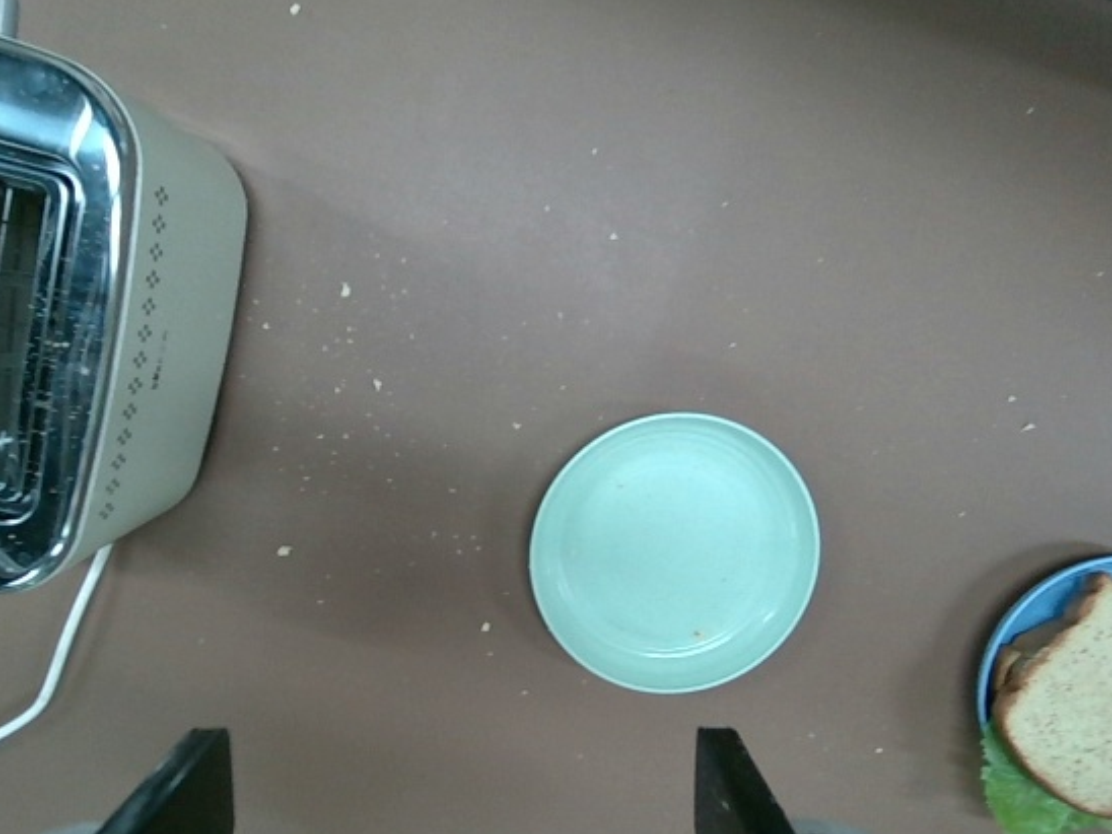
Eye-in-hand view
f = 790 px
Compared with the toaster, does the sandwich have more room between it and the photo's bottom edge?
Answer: no
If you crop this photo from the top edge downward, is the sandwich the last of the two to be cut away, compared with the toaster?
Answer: yes
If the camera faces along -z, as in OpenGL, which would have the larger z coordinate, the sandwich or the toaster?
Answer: the toaster
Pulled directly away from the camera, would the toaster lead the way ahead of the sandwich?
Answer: no
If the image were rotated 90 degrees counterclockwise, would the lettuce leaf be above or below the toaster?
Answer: above
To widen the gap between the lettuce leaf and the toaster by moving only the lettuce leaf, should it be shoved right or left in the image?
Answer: right
